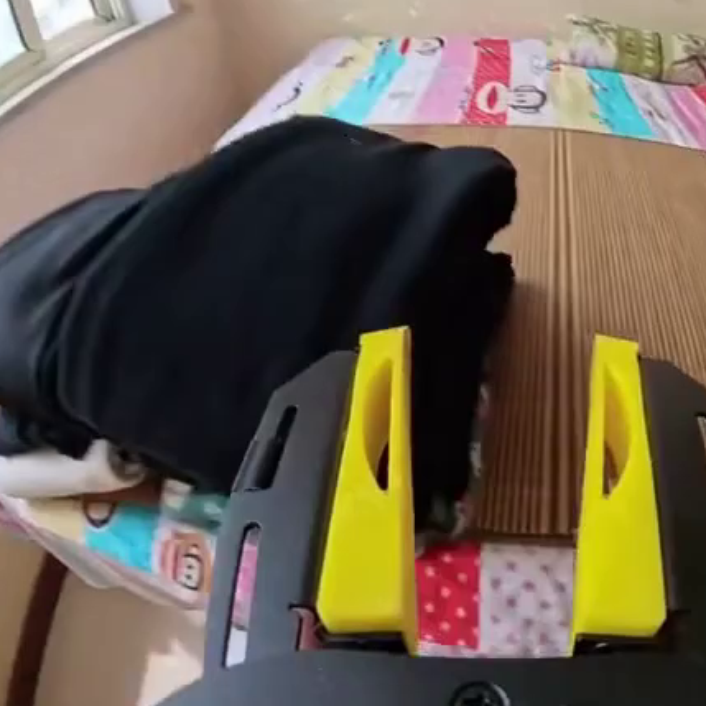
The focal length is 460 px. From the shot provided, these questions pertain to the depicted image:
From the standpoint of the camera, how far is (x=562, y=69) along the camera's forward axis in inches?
49.56

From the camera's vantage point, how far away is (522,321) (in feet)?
2.107

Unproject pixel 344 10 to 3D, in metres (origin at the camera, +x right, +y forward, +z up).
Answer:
(-0.128, 1.644, 1.394)

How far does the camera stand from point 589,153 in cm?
89.6

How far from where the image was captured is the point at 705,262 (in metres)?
0.632

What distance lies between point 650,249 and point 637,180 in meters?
0.246

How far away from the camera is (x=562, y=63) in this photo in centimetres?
129.4

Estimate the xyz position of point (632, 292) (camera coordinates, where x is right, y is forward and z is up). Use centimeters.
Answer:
(43.1, 62.7, 9.7)

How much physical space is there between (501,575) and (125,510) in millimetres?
525

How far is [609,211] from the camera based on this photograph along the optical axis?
0.759 m

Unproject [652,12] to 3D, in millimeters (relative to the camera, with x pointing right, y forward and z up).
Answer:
(1027, 1207, 1324)

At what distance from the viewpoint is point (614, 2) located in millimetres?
1246

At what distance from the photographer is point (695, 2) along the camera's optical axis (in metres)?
1.098

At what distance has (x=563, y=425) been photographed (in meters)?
0.524
